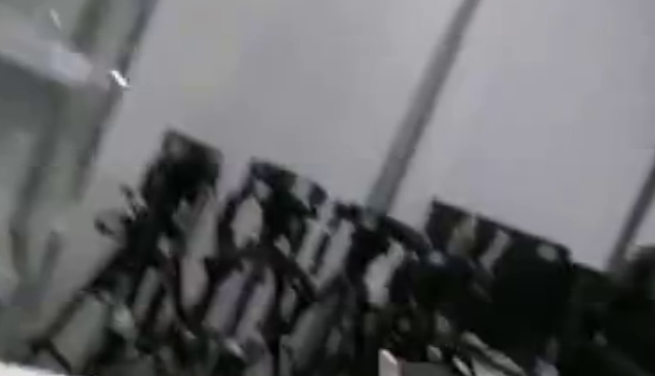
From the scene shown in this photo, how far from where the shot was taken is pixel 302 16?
1.76 m

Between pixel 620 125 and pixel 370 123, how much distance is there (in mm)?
1228

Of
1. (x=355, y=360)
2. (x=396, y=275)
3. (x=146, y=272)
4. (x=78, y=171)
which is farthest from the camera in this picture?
(x=396, y=275)

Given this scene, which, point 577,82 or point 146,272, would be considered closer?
point 146,272

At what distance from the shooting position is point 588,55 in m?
2.44

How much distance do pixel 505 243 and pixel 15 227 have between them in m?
1.35

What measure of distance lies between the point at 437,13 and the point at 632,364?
4.564 feet

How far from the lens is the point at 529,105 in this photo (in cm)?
231.7

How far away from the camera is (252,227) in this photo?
1.36 m

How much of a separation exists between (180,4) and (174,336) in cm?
88.2

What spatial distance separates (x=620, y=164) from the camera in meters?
2.66

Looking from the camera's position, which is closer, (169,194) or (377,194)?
(169,194)

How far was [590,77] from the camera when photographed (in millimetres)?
2464

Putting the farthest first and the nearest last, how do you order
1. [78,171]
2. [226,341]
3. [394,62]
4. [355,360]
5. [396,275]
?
1. [394,62]
2. [396,275]
3. [355,360]
4. [226,341]
5. [78,171]

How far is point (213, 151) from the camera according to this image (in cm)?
108.9

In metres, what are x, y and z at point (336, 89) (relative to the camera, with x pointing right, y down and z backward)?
(0.019, -0.304, -1.874)

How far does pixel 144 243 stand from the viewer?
1.13 m

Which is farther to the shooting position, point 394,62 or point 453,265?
point 394,62

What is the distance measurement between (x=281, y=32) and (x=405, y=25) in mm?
450

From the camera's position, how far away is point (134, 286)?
44.24 inches

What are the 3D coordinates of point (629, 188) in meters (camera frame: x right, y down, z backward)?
(1.269, 0.011, -2.723)

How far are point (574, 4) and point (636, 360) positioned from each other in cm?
175.0

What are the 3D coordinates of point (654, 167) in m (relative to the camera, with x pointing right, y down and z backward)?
(1.391, -0.080, -2.778)
